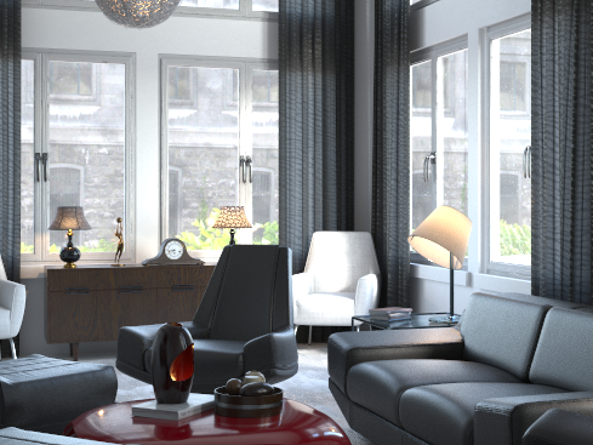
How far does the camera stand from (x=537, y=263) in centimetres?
551

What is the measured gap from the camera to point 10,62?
7.32 metres

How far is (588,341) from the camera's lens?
3908mm

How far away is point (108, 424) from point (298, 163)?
171 inches

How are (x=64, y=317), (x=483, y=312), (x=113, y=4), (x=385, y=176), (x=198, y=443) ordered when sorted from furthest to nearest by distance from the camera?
(x=385, y=176) → (x=64, y=317) → (x=113, y=4) → (x=483, y=312) → (x=198, y=443)

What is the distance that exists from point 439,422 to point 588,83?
214 cm

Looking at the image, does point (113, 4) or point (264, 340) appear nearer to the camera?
point (264, 340)

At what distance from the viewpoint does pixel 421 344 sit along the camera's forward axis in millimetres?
4838

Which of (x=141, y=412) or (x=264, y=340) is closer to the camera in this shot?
(x=141, y=412)

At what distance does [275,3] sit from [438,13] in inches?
57.4

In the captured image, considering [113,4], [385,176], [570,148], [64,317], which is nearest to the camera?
[570,148]

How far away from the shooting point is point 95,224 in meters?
7.61

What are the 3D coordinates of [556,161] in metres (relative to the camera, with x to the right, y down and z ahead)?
(1.31, -0.31, 5.35)

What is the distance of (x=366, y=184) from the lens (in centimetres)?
813

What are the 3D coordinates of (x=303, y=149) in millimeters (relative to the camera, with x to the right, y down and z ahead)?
(55, -530, 7826)

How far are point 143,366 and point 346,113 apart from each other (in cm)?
341

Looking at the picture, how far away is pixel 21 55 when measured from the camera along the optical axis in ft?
24.0

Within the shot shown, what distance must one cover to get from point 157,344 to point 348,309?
348 centimetres

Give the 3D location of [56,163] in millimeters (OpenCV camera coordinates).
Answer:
(-1643, -410, 7527)

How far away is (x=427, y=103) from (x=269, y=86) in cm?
126

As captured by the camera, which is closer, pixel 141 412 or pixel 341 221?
pixel 141 412

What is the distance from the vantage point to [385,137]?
7.67 m

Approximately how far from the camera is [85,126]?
7574 mm
